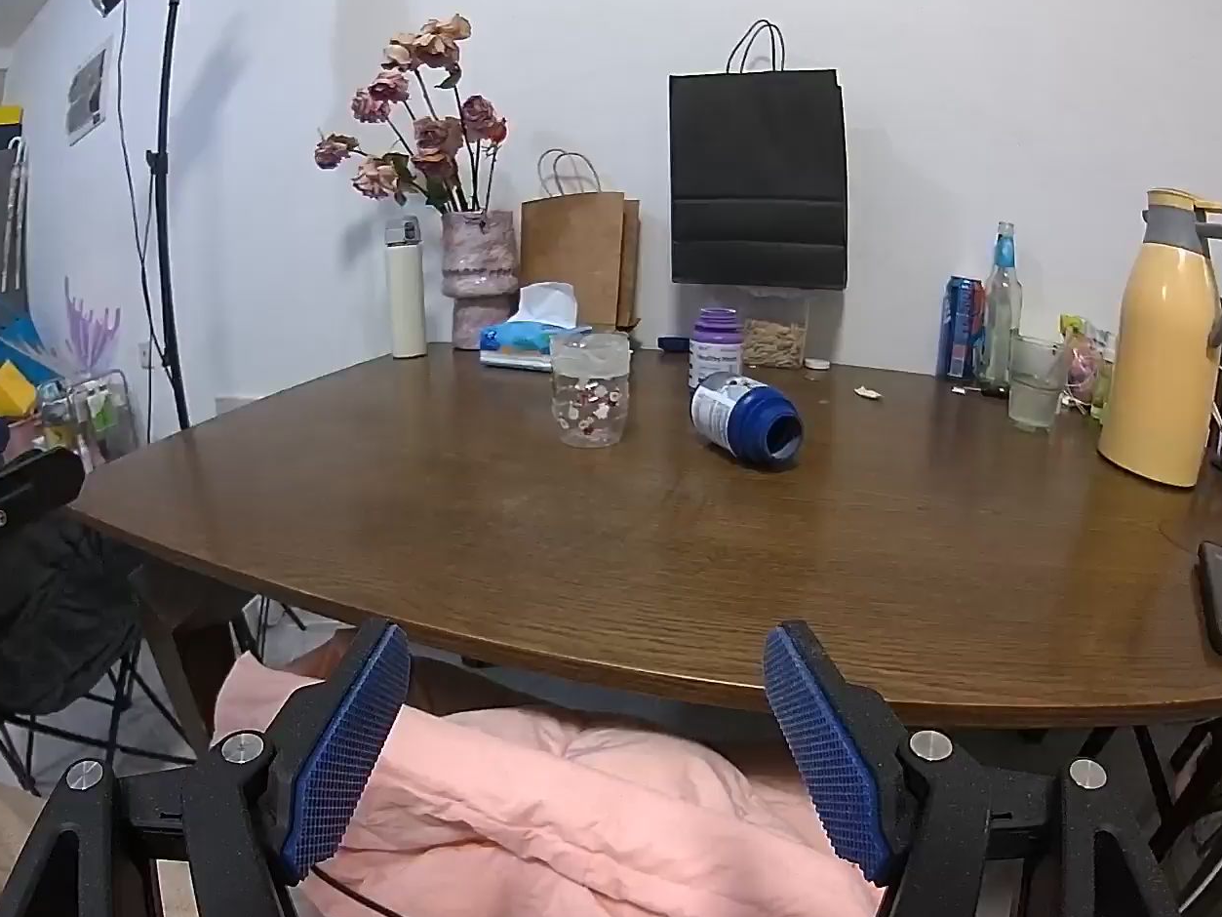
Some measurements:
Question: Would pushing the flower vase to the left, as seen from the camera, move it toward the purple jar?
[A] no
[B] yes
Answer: [A] no

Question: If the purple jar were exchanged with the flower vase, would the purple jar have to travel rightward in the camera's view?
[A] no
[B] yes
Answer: [A] no

